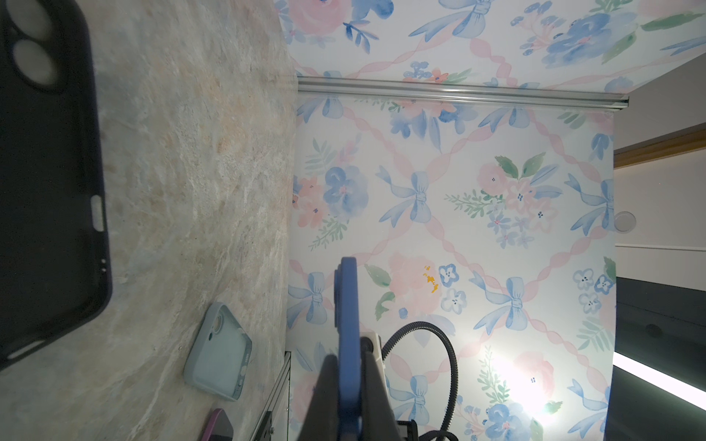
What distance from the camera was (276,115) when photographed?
48.3 centimetres

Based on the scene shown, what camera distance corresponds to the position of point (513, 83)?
0.696 metres

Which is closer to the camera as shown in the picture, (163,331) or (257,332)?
(163,331)

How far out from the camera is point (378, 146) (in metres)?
0.727

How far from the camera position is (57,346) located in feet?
0.412

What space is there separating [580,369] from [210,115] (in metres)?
1.074

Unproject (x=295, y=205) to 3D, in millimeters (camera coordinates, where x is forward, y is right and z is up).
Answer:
(728, -150, 56)

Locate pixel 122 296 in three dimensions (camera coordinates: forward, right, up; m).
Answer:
(0.162, -0.147, -0.044)

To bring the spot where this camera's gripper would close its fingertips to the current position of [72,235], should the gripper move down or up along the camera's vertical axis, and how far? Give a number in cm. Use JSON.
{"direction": "up", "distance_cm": 4.6}

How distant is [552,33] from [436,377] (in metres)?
0.845

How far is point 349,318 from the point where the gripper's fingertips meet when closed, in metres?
0.018

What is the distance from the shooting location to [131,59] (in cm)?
16.1

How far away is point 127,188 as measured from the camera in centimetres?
16.2

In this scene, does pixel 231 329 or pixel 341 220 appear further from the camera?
pixel 341 220

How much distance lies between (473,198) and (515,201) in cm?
12.6

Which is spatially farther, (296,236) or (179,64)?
(296,236)

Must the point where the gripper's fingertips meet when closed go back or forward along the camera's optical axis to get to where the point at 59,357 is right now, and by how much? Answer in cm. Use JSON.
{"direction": "forward", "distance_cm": 3.3}

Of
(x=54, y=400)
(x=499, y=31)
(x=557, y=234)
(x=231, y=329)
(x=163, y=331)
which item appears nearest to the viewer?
(x=54, y=400)

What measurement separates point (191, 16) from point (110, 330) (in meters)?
0.244

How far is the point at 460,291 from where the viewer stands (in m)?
0.719

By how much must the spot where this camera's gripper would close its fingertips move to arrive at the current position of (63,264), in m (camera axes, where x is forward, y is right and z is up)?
(0.031, -0.143, 0.033)

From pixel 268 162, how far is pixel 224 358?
297mm

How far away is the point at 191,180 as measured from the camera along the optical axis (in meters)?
0.229

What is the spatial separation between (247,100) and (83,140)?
0.246 meters

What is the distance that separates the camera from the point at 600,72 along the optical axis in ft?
2.123

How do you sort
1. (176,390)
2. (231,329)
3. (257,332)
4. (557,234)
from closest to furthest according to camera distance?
1. (176,390)
2. (231,329)
3. (257,332)
4. (557,234)

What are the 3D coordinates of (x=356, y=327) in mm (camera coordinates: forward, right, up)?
(91, 4, -35)
